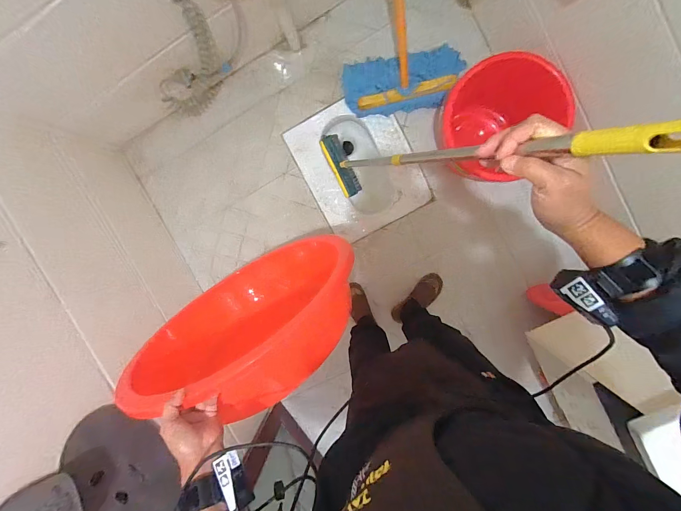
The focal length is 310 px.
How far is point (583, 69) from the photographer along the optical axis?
2.663 feet

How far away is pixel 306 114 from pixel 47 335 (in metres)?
1.092

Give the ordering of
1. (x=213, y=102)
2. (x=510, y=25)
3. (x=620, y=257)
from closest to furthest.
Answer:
(x=620, y=257) → (x=510, y=25) → (x=213, y=102)

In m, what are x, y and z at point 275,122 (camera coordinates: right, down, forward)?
(-0.268, -0.545, 1.271)

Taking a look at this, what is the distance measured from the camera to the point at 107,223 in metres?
1.121

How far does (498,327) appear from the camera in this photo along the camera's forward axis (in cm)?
131.4

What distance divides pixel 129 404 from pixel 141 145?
1046 mm

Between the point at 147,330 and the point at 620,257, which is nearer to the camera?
the point at 620,257

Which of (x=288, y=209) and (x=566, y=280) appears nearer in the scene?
(x=566, y=280)

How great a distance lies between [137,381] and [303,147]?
1002 millimetres

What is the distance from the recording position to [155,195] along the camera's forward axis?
1.340 m

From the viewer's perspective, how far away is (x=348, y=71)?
46.39 inches

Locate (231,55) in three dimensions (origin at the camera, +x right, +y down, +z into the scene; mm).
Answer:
(-384, -705, 1093)

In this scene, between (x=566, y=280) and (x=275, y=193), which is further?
(x=275, y=193)

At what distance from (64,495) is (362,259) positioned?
1.064m

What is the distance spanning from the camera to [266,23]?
3.578 ft

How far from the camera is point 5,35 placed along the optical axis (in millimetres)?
806

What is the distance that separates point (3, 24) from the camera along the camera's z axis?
0.790 m

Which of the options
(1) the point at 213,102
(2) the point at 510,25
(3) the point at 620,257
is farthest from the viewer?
(1) the point at 213,102

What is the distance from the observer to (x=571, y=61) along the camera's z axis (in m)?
0.837

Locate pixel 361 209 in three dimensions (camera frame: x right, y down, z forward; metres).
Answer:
(0.090, -0.195, 1.309)

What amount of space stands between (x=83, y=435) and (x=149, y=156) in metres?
1.004

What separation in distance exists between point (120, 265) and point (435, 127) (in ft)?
4.056
